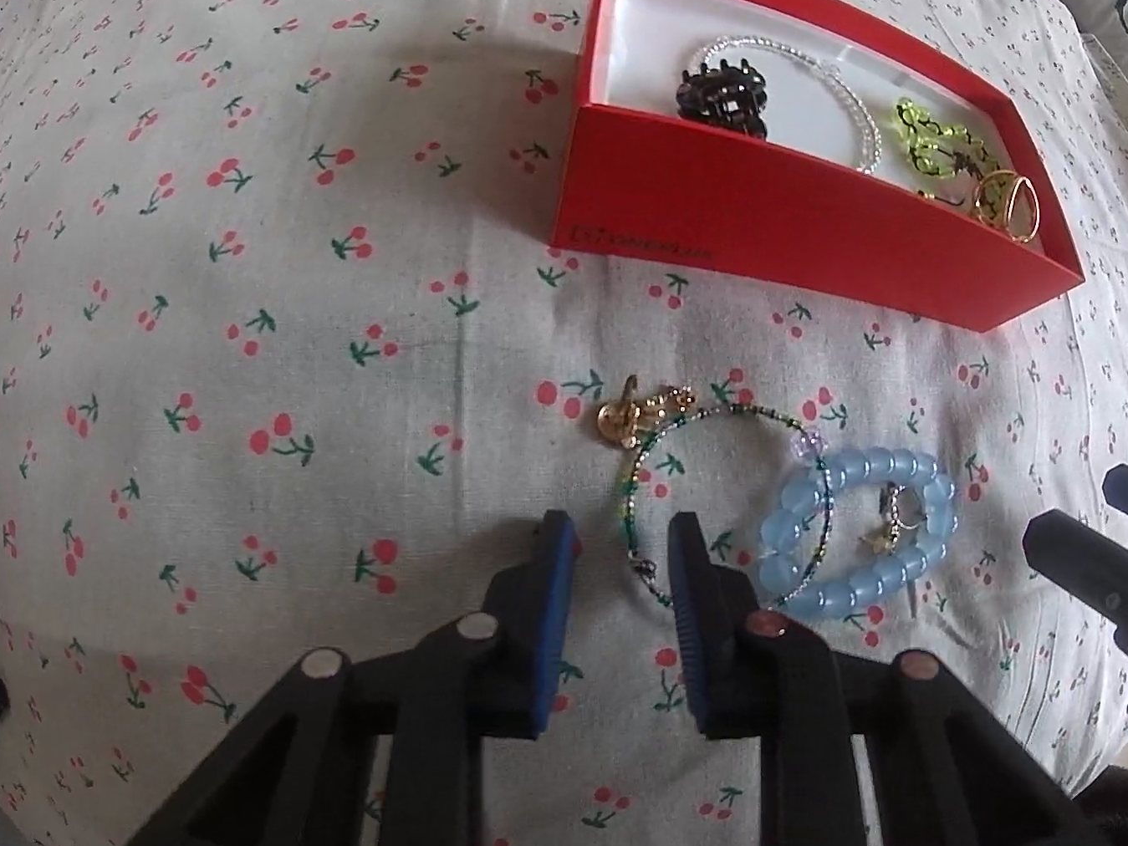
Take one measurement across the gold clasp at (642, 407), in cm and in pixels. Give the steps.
Actual span ≈ 1.4 cm
Opposite edges: (625, 382), (657, 428)
Apparent span = sqrt((657 - 625)^2 + (428 - 382)^2) = 56 px
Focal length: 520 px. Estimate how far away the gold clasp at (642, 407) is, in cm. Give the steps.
Distance = focal length * actual span / apparent span = 520 * 1.4 / 56 = 13.0 cm
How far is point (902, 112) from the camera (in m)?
0.136
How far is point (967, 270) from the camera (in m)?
0.130
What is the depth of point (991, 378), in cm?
16.6
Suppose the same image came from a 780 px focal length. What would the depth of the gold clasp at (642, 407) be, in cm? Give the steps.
Distance = focal length * actual span / apparent span = 780 * 1.4 / 56 = 19.5 cm
